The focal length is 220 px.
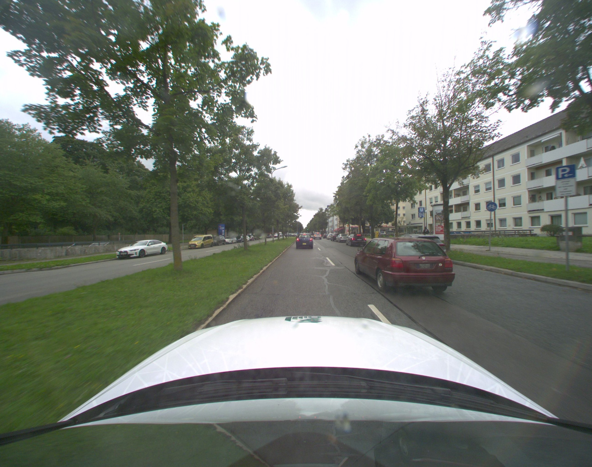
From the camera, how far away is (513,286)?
6105 millimetres

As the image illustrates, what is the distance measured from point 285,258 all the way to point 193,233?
69337mm

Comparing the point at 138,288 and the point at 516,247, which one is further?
the point at 516,247

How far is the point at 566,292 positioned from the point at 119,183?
42.7 m

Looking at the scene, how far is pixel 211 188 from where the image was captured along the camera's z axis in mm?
13740

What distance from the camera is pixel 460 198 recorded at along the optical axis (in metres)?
41.0

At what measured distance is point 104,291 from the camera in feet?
17.5

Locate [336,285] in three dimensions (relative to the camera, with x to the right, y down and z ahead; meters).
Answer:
(1.02, 1.51, 6.32)

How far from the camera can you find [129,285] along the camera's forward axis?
5973mm

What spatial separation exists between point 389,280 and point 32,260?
22895 millimetres

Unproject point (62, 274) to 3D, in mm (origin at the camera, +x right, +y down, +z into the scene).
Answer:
(-10823, 1887, 10062)

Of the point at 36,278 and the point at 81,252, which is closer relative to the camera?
the point at 36,278

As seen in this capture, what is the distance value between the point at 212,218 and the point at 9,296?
43893mm

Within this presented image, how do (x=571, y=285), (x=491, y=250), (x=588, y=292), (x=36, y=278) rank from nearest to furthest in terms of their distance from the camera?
(x=588, y=292), (x=571, y=285), (x=36, y=278), (x=491, y=250)

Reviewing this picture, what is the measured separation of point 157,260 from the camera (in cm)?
1435

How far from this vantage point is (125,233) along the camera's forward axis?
4351cm

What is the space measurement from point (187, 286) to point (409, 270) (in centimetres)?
543

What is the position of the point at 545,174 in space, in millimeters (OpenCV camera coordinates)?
(31221, -7323, 28203)

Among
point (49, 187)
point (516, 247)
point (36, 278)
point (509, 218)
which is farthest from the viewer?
point (509, 218)

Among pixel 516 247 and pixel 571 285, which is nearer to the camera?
pixel 571 285

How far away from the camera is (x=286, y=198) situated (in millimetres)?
35334

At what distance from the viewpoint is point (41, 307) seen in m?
4.19

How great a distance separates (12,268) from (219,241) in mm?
23838
